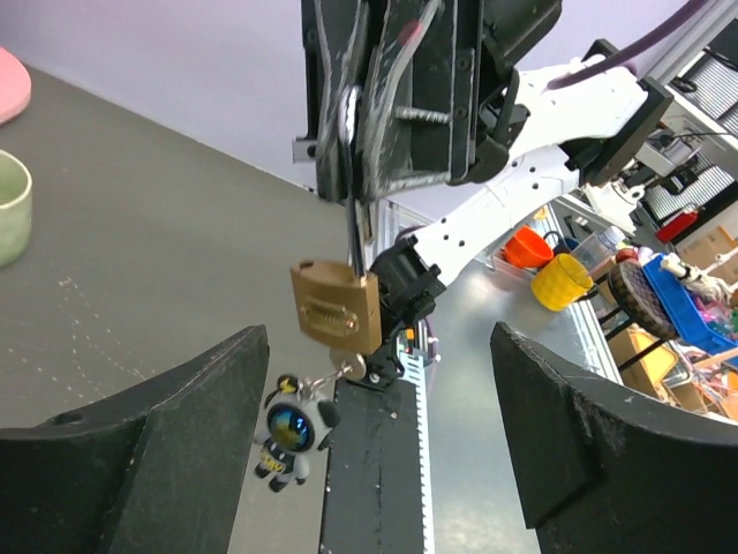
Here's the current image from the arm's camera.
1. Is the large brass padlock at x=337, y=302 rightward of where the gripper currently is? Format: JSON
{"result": false}
